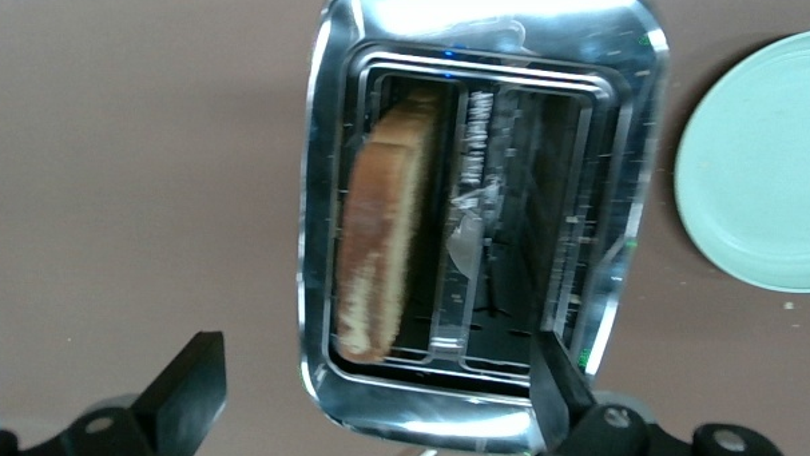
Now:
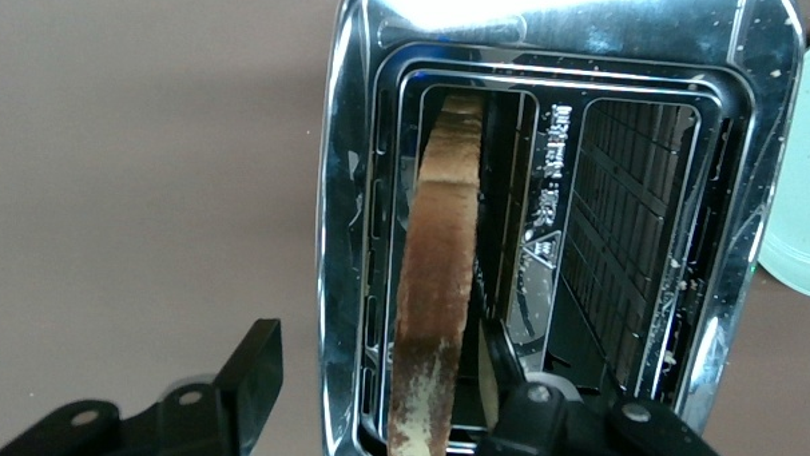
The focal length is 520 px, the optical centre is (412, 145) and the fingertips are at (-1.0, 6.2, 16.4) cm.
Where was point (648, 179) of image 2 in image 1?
[563, 155]
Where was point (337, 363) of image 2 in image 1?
[312, 288]
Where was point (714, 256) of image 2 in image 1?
[602, 215]
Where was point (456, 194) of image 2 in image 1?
[392, 151]
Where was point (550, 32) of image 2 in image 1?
[472, 36]
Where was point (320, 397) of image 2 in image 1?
[298, 316]
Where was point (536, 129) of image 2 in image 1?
[464, 110]
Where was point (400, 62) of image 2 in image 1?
[363, 56]
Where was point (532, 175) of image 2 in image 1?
[458, 146]
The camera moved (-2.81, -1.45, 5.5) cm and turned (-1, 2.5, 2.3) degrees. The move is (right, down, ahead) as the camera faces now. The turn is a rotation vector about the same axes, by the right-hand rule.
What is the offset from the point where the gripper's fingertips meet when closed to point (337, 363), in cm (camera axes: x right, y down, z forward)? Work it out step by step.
Match in image 1: (312, 288)
Lens distortion: small
With the camera's turn undone = (312, 288) rotated by (1, -2.5, -2.3) degrees = (294, 284)
Shift in y = 284 − 363 = -79 px
Pixels from centre = 284 − 145 = 139 px
Depth = (focal length × move down − pixels from centre × move ahead) / shift = (520 × (-1.45) − 139 × 5.5) / (-79) = (-754 − 764.5) / (-79) = -1518.5 / (-79) = 19.2 cm
Right of the camera = (x − centre x) × depth / focal length = (337 − 412) × 19.2 / 520 = -2.8 cm
Down from the camera = (y − centre y) × depth / focal length = (363 − 145) × 19.2 / 520 = 8.0 cm
From the fingertips = (right, down, depth) − fingertips = (-2.8, 8.0, 19.2) − (-1.0, 6.2, 16.4) = (-1.8, 1.8, 2.8) cm
If I closed now, would that point be between the fingertips? no
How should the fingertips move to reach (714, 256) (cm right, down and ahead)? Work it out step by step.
Match in image 1: (602, 215)
Lens distortion: small
With the camera's turn undone = (602, 215) rotated by (1, -2.5, -2.3) degrees = (579, 198)
Shift in x = 579 − 714 = -135 px
Pixels from centre = 579 − 412 = 167 px
Depth = (focal length × move right − pixels from centre × move ahead) / shift = (520 × (-2.81) − 167 × 5.5) / (-135) = (-1461.2 − 918.5) / (-135) = -2379.7 / (-135) = 17.6 cm
Right of the camera ≈ 10.4 cm
Down from the camera ≈ 3.8 cm
From the fingertips = (right, down, depth) − fingertips = (10.4, 3.8, 17.6) − (-1.0, 6.2, 16.4) = (11.4, -2.4, 1.2) cm
If I closed now, would that point be between the fingertips? no
